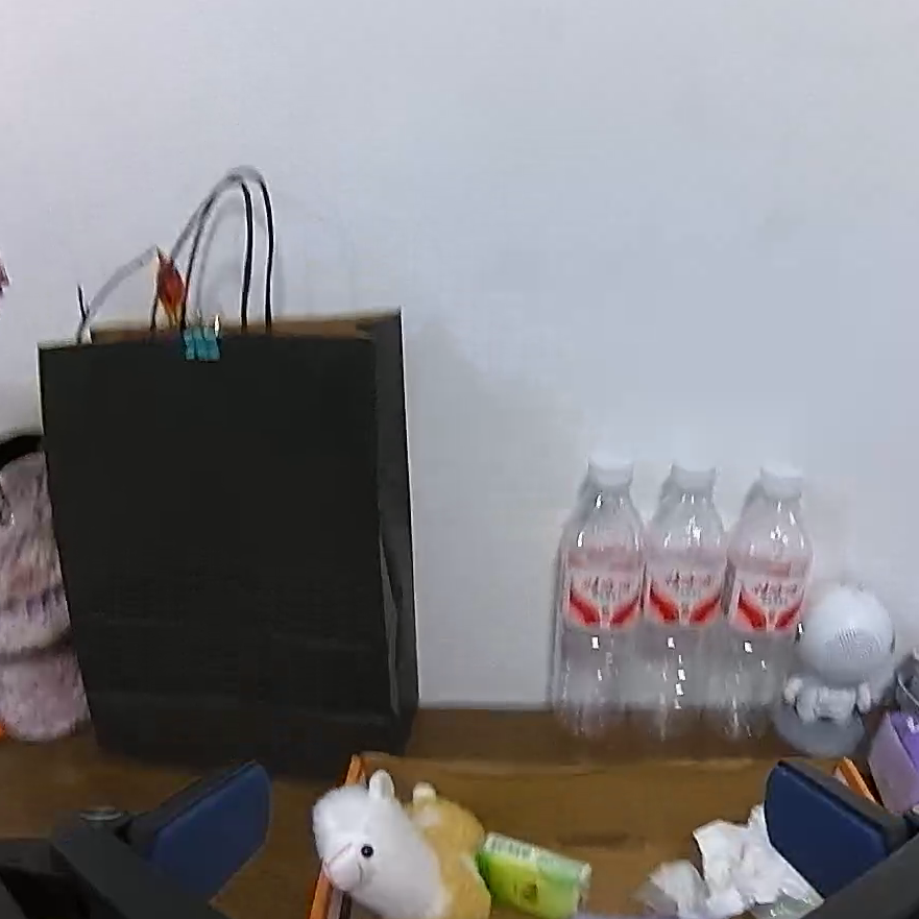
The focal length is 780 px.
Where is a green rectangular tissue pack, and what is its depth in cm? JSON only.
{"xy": [531, 879], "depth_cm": 42.2}
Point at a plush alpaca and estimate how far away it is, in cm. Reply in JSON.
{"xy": [404, 861], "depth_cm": 37.7}
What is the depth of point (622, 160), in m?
0.473
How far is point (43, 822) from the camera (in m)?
0.476
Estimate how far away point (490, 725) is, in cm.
62.7
